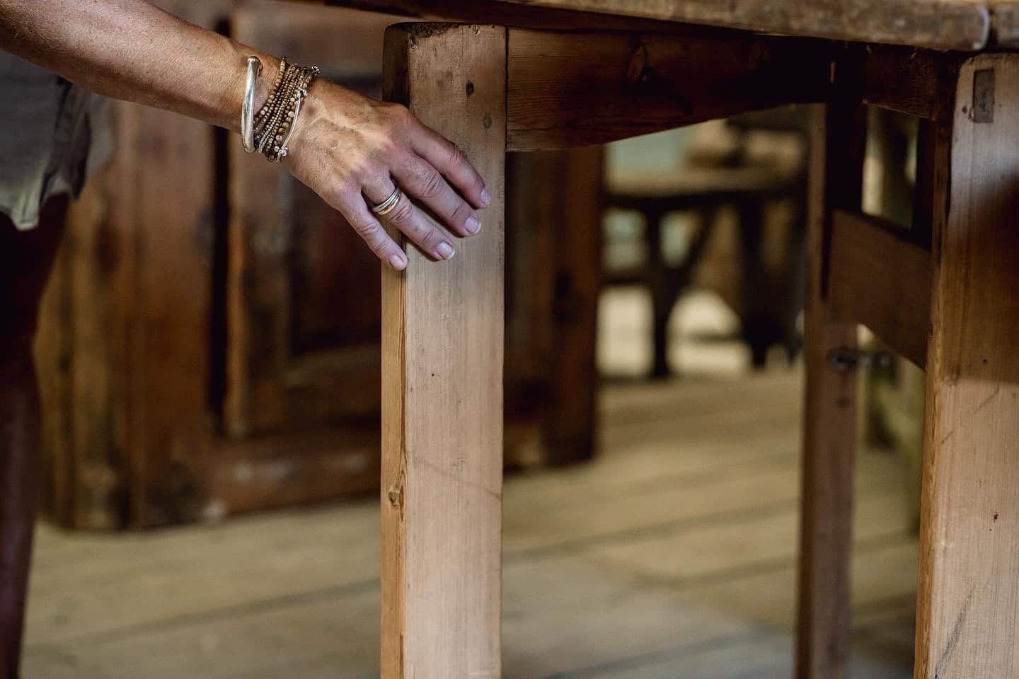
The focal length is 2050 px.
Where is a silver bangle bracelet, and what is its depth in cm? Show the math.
Position in the image: (250, 104)
Endpoints: (245, 150), (254, 57)
Size in pixels = sqrt((254 - 245)**2 + (150 - 57)**2) = 93 px
True size ~ 6.5 cm
Distance from the camera = focal length * true size / size in pixels = 2050 * 6.5 / 93 = 143.3 cm
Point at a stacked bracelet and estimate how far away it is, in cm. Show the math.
Position in the image: (278, 110)
Endpoints: (260, 152), (298, 66)
Size in pixels = sqrt((298 - 260)**2 + (152 - 66)**2) = 94 px
True size ~ 6.5 cm
Distance from the camera = focal length * true size / size in pixels = 2050 * 6.5 / 94 = 141.8 cm
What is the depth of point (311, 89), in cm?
143.2
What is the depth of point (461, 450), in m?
1.452
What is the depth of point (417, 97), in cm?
141.1
